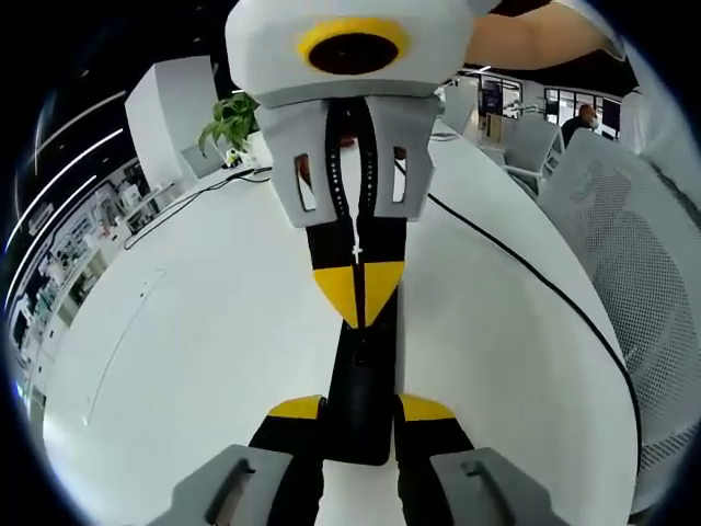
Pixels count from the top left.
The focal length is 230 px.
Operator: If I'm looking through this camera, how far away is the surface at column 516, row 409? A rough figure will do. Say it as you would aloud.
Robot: ten centimetres
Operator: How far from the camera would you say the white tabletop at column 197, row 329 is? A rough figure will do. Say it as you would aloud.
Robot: eighteen centimetres
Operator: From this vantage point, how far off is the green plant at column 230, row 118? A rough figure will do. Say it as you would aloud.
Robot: forty-two centimetres
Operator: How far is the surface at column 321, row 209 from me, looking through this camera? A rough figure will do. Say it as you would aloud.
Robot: ten centimetres
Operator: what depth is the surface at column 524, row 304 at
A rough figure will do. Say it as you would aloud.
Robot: sixteen centimetres
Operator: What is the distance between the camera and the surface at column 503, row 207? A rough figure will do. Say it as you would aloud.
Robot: twenty-six centimetres
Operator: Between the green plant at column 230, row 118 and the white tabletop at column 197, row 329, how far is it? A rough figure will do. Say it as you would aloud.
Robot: fifty-five centimetres
